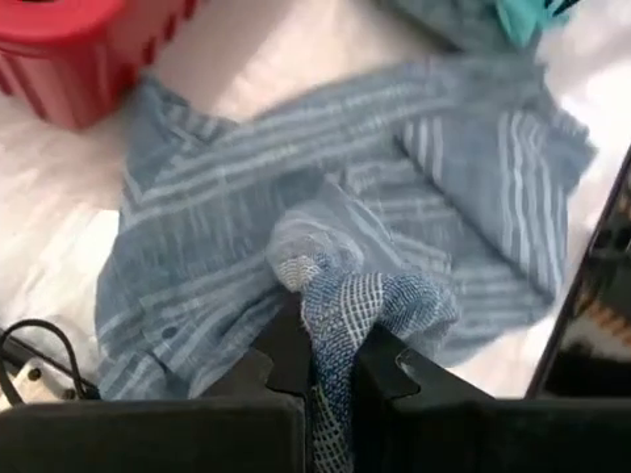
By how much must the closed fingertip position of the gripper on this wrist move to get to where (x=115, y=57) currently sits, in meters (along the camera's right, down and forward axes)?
(-0.140, -0.145, 0.175)

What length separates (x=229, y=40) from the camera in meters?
0.429

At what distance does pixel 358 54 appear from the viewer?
480mm

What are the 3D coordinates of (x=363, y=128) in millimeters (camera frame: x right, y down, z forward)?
(49, -114, 455)

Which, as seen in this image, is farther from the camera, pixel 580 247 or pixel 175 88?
pixel 580 247

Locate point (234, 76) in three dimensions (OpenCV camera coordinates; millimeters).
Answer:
(-82, -162, 426)

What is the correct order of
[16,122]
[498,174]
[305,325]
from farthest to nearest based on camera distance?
[498,174]
[16,122]
[305,325]

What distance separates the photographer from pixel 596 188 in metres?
0.582

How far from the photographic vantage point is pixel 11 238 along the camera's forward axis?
33.6 cm

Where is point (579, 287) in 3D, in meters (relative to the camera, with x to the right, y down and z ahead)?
(0.316, 0.061, 0.538)

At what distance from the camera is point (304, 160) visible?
16.69 inches

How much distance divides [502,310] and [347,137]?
0.802 ft

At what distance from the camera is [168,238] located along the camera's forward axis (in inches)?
14.52

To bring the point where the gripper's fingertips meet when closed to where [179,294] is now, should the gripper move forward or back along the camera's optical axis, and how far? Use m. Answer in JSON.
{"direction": "forward", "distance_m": 0.252}

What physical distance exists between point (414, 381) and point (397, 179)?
0.411 metres

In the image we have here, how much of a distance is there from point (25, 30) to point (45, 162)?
21.0 centimetres

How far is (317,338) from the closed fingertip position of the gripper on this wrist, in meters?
0.028

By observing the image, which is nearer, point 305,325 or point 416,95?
point 305,325

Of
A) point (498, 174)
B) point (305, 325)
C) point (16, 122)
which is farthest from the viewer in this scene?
point (498, 174)

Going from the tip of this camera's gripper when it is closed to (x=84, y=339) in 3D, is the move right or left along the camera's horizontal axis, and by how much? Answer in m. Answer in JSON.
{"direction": "left", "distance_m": 0.198}

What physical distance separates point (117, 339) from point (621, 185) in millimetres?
638

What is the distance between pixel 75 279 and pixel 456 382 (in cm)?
36.6

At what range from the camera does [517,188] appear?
0.482 m

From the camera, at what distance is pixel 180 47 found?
0.410m

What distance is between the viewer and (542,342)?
52.0 cm

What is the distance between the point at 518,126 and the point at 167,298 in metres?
0.432

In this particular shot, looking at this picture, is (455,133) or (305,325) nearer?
(305,325)
